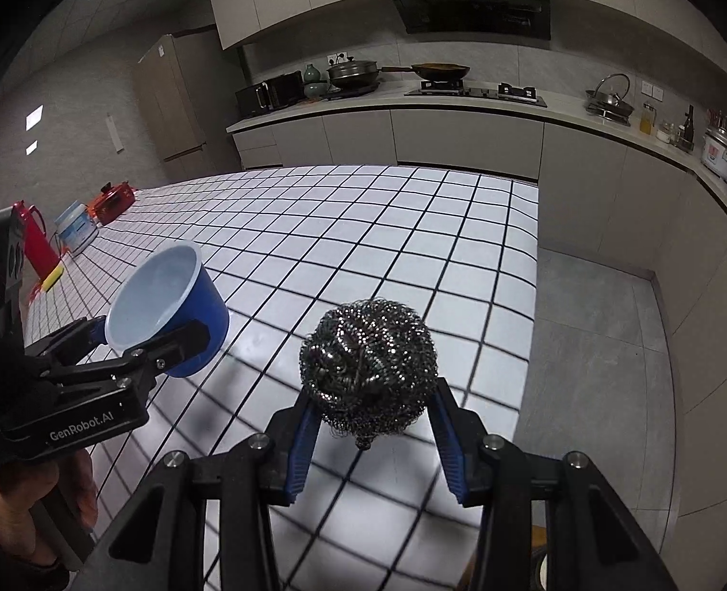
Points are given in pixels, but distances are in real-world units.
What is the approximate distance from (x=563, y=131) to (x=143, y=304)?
1540 mm

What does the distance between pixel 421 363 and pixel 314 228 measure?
0.27 metres

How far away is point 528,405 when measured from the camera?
932 millimetres

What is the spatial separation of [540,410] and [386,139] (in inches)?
59.56

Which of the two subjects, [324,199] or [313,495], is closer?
[313,495]

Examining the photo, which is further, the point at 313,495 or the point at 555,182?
the point at 555,182

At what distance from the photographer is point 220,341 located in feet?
0.56

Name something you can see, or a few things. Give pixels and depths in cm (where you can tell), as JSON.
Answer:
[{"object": "red pot", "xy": [114, 200]}, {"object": "cup", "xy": [167, 305]}, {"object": "red bottle", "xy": [35, 245]}, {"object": "steel wool scrubber", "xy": [369, 367], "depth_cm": 8.6}, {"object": "grey floor", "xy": [591, 363], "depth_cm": 96.8}, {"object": "white tub", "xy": [76, 226]}]

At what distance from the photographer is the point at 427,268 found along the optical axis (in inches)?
9.84

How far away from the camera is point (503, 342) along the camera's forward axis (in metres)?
0.19

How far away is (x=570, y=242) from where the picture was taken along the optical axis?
1.35 meters

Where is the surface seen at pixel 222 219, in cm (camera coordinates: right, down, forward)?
(-22.2, -12.1, 41.4)

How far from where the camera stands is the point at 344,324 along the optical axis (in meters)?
0.10

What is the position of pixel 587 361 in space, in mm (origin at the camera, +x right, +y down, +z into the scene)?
(966, 273, 979)

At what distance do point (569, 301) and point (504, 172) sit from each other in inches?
28.81

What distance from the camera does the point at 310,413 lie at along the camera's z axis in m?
0.09

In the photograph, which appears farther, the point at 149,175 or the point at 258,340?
the point at 149,175

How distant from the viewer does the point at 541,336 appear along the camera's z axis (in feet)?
3.68
